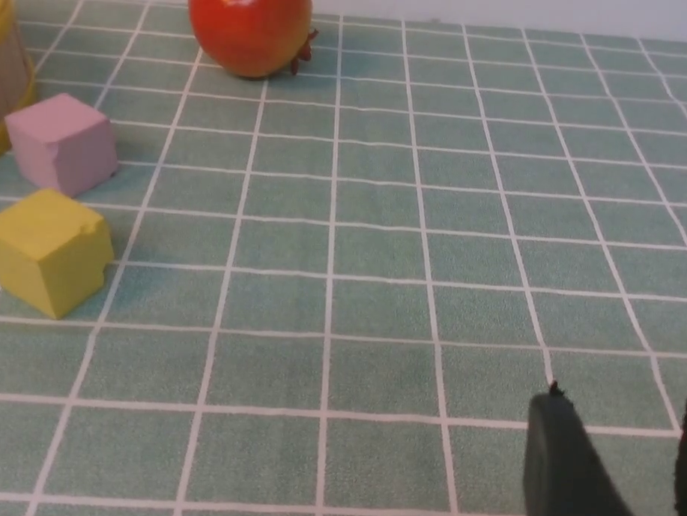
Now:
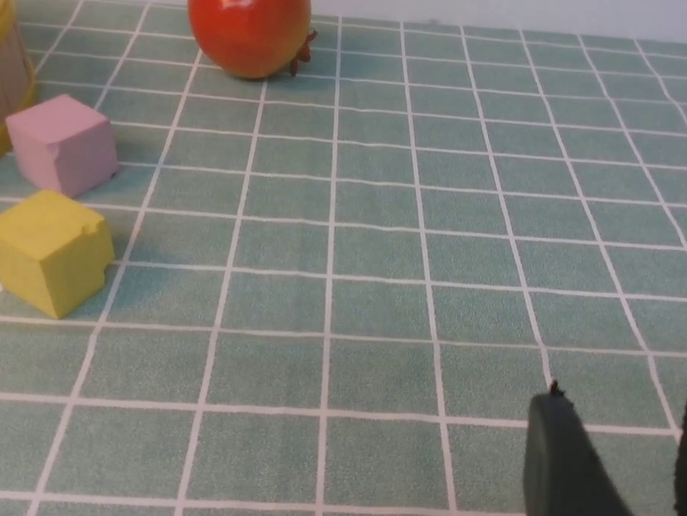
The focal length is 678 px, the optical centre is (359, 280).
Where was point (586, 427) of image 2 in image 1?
[588, 428]
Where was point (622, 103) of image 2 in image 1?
[625, 102]
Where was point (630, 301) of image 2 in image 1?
[633, 301]
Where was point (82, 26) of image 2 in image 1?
[82, 25]
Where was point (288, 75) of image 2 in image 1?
[288, 74]
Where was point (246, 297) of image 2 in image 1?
[246, 297]
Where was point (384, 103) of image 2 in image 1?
[385, 101]
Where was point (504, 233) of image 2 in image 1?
[506, 233]
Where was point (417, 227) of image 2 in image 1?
[418, 227]
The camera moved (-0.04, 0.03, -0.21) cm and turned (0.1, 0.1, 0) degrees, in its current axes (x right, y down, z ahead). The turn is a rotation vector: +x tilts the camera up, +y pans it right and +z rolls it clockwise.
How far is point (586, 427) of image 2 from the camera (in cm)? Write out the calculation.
Same point in image 1: (588, 428)
Lens distortion: small
Without the rotation = (588, 428) rotated by (-0.1, -0.1, 0) degrees = (587, 429)
Disparity in y = 429 - 427 = 2 px, too small to triangulate
Estimated depth ≈ 27.2 cm
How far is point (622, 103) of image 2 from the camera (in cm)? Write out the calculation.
Same point in image 1: (625, 102)
Lens distortion: small
Without the rotation = (625, 102) rotated by (-0.1, -0.1, 0) degrees = (624, 103)
Disparity in x = 624 - 622 = 2 px, too small to triangulate
Estimated depth ≈ 47.7 cm
